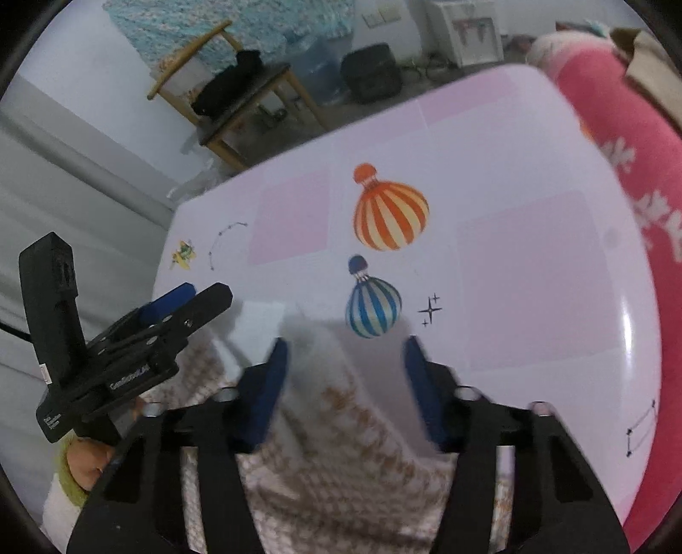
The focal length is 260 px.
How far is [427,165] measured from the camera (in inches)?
7.15

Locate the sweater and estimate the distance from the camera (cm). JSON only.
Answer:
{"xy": [350, 426], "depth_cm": 13.7}

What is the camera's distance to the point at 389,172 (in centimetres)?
19.8

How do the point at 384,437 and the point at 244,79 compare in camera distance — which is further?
the point at 244,79

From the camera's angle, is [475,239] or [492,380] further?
[475,239]

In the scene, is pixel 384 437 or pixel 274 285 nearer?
pixel 384 437

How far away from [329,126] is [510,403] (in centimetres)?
110.1

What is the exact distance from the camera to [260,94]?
2.226 ft

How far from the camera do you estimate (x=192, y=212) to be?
13.20 inches

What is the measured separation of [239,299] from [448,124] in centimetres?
24.1

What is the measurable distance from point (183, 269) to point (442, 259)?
12.09 inches

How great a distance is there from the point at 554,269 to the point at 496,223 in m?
0.05

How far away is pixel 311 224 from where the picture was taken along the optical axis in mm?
221

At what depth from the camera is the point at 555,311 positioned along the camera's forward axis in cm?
10.7

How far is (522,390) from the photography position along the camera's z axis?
101 mm

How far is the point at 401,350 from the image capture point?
0.15m

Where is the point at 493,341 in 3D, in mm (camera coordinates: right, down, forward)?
(78, 33, 122)

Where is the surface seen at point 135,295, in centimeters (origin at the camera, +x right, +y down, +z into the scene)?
(-109.8, 8.3, 101.6)
